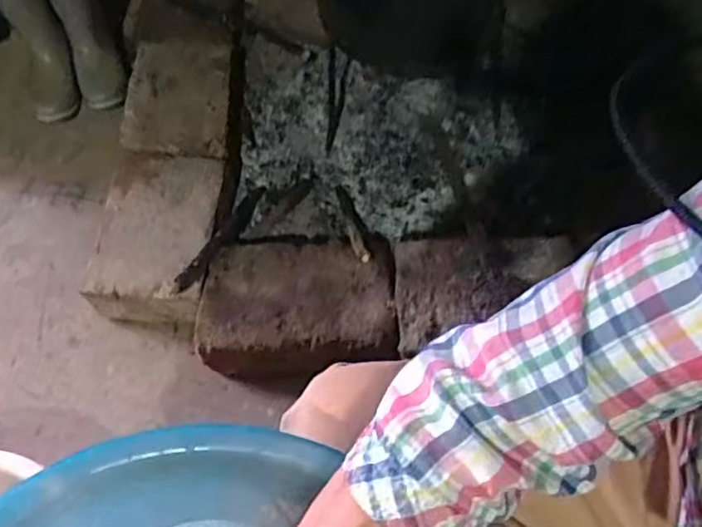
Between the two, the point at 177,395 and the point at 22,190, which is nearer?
the point at 177,395

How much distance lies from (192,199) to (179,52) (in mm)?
313

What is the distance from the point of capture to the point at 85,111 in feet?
4.247

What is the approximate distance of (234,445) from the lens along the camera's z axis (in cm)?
41.1

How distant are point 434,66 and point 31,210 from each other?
0.762 meters

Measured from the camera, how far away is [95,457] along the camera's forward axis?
0.399 meters

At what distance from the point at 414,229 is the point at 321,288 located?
228mm

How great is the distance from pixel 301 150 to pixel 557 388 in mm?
961

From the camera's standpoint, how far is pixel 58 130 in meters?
1.303

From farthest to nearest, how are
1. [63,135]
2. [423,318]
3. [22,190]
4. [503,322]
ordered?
[63,135], [22,190], [423,318], [503,322]

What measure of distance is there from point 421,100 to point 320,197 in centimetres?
27.0

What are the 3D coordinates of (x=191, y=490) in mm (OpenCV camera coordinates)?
(-110, 156, 441)

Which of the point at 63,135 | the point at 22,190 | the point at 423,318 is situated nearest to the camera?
the point at 423,318

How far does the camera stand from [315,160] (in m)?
1.164

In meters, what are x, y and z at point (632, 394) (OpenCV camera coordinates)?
(0.114, 0.053, 0.258)

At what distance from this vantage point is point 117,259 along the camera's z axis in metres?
0.950

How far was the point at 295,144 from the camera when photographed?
118.6 cm

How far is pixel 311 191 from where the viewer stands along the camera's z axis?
112.0 centimetres

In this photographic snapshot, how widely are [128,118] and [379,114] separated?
1.460 ft

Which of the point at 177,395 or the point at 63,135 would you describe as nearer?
the point at 177,395

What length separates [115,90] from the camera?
1.345 metres

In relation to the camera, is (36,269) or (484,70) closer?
(36,269)

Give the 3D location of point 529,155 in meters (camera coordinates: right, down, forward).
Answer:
(0.313, -0.190, 1.120)
